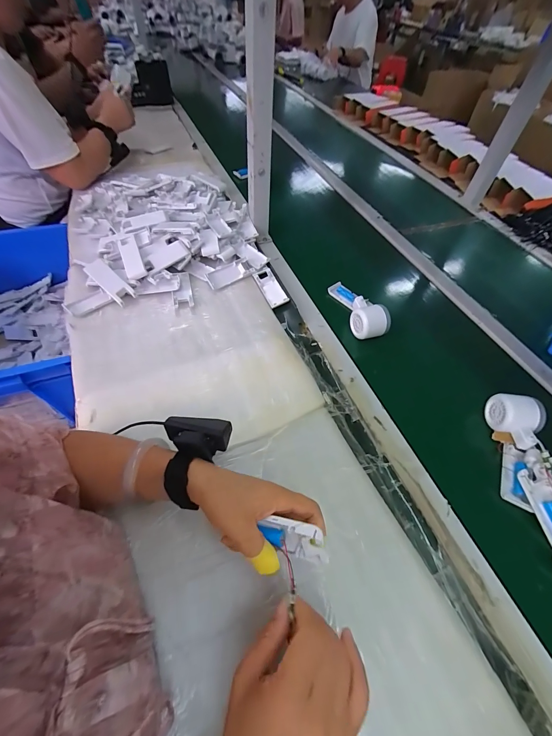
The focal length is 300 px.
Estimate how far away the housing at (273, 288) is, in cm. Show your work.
Edges: (260, 271), (282, 305)
True size ≈ 8.5 cm
Apparent size = √((282 − 260)² + (305 − 271)²) = 40 px
Depth = focal length × true size / apparent size = 300 × 8.5 / 40 = 63.8 cm
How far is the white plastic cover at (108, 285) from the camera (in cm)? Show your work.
Edges: (82, 266), (123, 303)
True size ≈ 10.6 cm
Apparent size = √((123 − 82)² + (303 − 266)²) = 55 px
Depth = focal length × true size / apparent size = 300 × 10.6 / 55 = 57.8 cm
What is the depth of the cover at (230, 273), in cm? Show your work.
Edges: (208, 284), (249, 265)
True size ≈ 9.5 cm
Apparent size = √((249 − 208)² + (284 − 265)²) = 45 px
Depth = focal length × true size / apparent size = 300 × 9.5 / 45 = 63.3 cm
